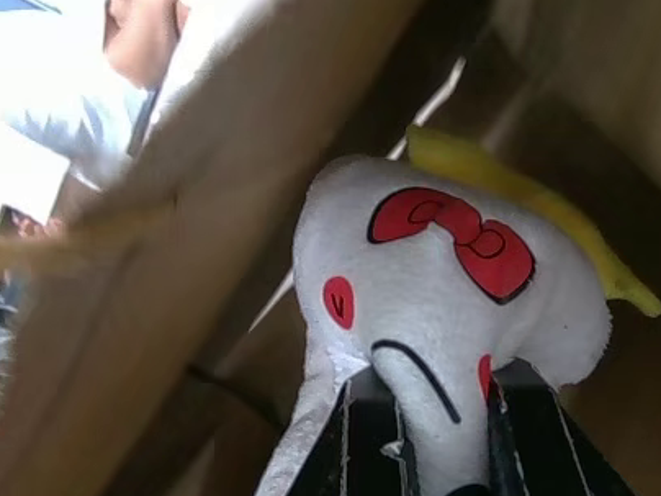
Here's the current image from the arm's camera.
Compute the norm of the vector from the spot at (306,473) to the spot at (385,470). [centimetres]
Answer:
Roughly 0.9 centimetres.
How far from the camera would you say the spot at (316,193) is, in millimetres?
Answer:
Roughly 104 millimetres.
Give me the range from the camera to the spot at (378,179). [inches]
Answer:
Roughly 3.9 inches.
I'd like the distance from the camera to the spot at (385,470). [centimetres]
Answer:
Roughly 6.6 centimetres.
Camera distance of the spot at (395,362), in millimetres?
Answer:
Roughly 78 millimetres.
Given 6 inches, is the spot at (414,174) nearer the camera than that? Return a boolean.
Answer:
True
